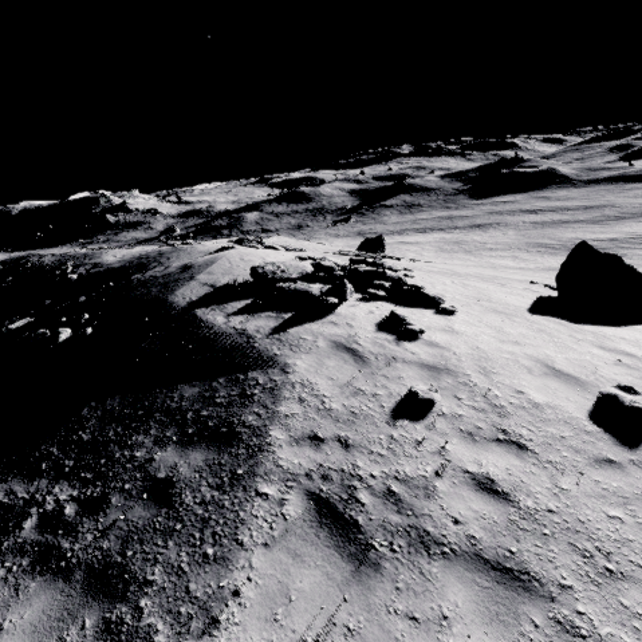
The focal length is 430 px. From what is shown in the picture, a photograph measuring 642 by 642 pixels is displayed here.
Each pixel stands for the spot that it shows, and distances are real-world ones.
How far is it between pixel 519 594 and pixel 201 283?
11.1m

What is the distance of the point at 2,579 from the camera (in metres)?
5.02

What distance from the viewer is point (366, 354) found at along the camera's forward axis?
28.0 feet

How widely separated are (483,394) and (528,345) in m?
3.07

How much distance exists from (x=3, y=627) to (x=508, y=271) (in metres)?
33.8

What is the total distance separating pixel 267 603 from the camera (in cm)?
416

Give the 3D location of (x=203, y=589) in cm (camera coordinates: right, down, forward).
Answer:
(-110, 254, 438)

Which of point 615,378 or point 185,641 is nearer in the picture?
point 185,641

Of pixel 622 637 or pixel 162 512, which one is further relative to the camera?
pixel 162 512

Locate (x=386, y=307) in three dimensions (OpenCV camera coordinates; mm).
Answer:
(1777, -365, 11275)

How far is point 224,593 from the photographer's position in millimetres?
4280

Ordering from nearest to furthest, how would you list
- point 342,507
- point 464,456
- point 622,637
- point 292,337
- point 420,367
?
point 622,637
point 342,507
point 464,456
point 420,367
point 292,337

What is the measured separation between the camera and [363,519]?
4966 millimetres

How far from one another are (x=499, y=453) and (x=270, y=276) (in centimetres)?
789

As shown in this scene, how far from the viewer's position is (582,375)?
26.9 ft

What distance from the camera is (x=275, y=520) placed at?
16.3 ft

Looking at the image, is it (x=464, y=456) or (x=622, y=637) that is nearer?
(x=622, y=637)

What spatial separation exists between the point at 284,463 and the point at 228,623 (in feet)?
6.38

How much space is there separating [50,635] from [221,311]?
711 cm

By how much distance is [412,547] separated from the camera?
15.2ft

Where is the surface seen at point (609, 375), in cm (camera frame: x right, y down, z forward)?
(588, 112, 832)

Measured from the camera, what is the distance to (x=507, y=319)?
11.3 meters

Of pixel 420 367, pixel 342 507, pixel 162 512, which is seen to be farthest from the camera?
pixel 420 367
